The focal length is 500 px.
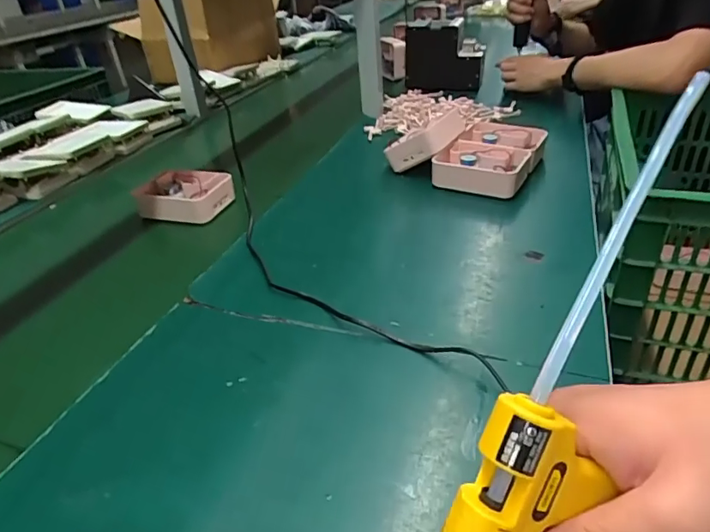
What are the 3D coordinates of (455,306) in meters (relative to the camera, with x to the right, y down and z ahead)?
(0.105, 0.042, 0.520)

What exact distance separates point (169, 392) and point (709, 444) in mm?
395

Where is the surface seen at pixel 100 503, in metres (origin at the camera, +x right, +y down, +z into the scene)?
(-0.182, 0.170, 0.357)

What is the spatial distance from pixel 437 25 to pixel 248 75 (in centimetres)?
58.2

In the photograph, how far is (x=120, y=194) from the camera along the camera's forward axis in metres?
0.96

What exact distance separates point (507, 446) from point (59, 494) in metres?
0.33

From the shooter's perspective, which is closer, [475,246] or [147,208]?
[475,246]

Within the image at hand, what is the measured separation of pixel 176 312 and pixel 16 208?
1.641 ft

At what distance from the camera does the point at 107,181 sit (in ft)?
3.07

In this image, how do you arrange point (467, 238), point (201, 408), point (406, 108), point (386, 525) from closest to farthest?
point (386, 525) → point (201, 408) → point (467, 238) → point (406, 108)

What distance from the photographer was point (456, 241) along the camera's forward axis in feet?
2.06

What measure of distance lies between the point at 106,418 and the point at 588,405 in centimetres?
37.7

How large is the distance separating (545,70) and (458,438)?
3.001ft

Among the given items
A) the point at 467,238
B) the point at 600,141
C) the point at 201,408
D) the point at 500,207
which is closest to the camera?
the point at 201,408

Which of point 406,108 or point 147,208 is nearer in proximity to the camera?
point 147,208

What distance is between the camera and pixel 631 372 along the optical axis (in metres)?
0.70

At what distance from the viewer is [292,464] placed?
1.226 feet

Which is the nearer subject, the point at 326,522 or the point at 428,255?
the point at 326,522

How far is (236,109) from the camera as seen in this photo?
4.540ft

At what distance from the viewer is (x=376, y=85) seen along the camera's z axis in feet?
3.55

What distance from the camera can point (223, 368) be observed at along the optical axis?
1.520ft

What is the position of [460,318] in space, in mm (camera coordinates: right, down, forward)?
(107, 53, 504)

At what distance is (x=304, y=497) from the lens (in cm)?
35.2
